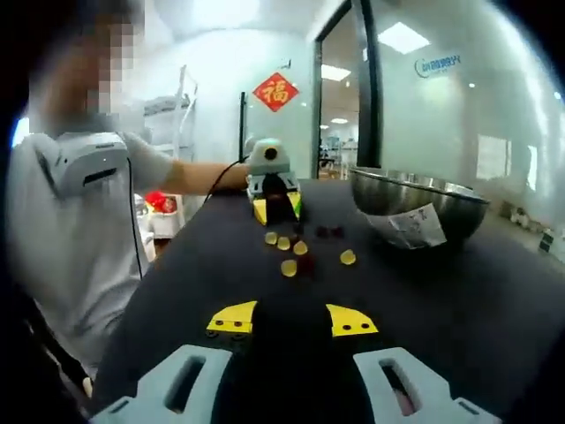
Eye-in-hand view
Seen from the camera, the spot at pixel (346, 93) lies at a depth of 161.2 centimeters.
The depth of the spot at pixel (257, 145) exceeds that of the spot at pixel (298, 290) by 18.3 centimeters.
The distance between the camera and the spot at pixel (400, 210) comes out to 14.5 centimeters.
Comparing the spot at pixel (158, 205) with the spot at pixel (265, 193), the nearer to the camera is the spot at pixel (265, 193).
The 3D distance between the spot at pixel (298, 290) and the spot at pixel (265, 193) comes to 23.9 centimeters.
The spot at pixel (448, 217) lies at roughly 11.8 centimeters from the camera.
